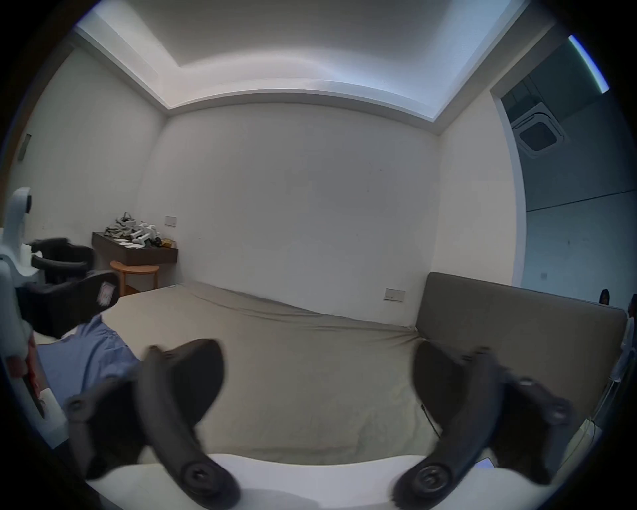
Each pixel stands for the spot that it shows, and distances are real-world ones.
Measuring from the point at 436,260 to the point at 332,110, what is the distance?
64.44 inches

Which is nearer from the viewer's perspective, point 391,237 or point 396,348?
point 396,348

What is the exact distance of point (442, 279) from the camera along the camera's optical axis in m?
1.15

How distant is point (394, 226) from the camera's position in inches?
56.19

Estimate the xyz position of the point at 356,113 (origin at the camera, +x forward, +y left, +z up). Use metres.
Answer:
(1.423, -0.353, 1.331)

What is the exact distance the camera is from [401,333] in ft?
4.11

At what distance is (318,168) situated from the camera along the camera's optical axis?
144.2 centimetres

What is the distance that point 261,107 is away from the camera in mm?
1449

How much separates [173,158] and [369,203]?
6.924 feet

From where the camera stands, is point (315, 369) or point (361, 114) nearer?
point (315, 369)

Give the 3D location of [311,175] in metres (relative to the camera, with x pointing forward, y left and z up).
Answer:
(1.445, 0.056, 0.653)

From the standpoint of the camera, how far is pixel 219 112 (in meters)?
1.46

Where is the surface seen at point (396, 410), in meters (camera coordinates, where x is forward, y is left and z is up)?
(0.477, -0.274, -0.547)

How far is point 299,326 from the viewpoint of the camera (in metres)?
1.12

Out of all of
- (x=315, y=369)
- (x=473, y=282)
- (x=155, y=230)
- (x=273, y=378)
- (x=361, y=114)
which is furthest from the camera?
(x=361, y=114)

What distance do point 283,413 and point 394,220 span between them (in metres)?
1.44

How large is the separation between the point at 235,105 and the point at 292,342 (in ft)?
7.39

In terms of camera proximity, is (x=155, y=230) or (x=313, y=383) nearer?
(x=313, y=383)

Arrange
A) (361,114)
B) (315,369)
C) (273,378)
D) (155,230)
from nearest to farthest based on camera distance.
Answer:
(273,378)
(315,369)
(155,230)
(361,114)

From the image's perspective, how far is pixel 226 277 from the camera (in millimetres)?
1485

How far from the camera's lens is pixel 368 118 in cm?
142.0

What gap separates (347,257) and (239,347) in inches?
39.27

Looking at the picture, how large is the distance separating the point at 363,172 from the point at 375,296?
101.5 cm
